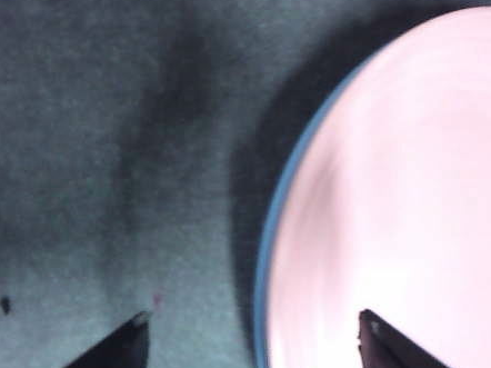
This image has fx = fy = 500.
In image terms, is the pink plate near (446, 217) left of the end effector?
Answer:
No
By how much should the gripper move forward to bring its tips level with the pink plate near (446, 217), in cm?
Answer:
7.9cm or so.
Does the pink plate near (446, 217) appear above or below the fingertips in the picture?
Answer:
In the picture, the pink plate near (446, 217) is above the fingertips.
